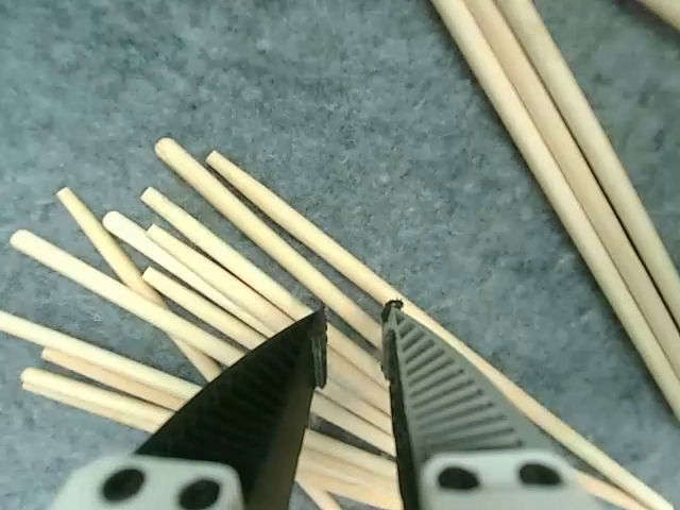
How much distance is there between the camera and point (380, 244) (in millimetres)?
133

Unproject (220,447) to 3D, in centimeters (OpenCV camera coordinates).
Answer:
(-2.0, 3.3, 8.2)

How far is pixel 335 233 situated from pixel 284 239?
0.014 m

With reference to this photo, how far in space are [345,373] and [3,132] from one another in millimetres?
116

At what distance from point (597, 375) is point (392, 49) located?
11.3 centimetres

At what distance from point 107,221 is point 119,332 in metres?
0.039

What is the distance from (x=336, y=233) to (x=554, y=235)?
0.059 m

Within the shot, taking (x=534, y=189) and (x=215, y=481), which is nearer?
(x=215, y=481)

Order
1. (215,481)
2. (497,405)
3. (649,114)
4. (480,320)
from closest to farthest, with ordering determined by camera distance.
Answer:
(215,481) → (497,405) → (649,114) → (480,320)

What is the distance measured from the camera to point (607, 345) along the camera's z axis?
14.2 centimetres

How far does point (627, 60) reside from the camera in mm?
111

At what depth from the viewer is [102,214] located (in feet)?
0.443

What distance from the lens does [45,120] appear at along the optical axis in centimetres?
12.5

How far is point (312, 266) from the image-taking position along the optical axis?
0.446 ft

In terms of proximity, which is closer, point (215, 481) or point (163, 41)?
point (215, 481)

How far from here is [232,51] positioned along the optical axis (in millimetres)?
116

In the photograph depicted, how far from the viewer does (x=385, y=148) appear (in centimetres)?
12.3

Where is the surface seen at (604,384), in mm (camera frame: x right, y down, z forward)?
(81, 40, 148)

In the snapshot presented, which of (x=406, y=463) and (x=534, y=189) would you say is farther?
(x=534, y=189)

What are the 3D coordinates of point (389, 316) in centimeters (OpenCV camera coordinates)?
(1.3, 1.6, 12.6)

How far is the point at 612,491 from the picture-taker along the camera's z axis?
0.545 ft

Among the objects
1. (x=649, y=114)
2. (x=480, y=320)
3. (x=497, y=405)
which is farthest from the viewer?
(x=480, y=320)

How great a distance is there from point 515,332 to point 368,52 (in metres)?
0.089
